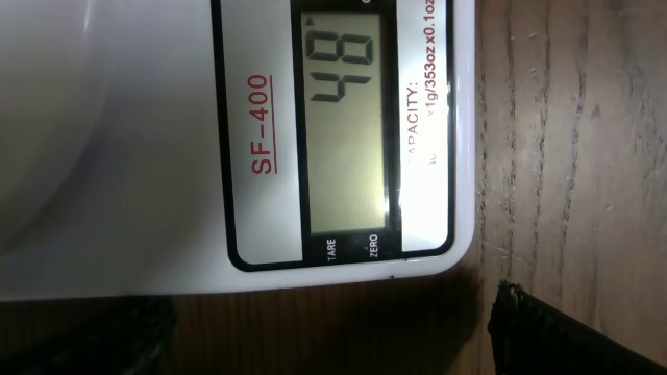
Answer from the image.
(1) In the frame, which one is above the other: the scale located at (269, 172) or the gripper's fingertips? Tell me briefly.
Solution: In the frame, the scale located at (269, 172) is above the gripper's fingertips.
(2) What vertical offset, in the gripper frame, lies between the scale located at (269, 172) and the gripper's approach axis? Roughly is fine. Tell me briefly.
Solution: 4 cm up.
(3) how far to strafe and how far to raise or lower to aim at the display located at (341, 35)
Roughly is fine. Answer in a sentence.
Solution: Move 0 cm right and 7 cm up.
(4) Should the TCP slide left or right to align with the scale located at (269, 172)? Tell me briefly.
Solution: Left, I think.
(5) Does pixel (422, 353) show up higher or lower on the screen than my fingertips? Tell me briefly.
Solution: Pixel (422, 353) is lower in the image.
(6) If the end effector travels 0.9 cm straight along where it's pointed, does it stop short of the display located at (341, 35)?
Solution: Yes.
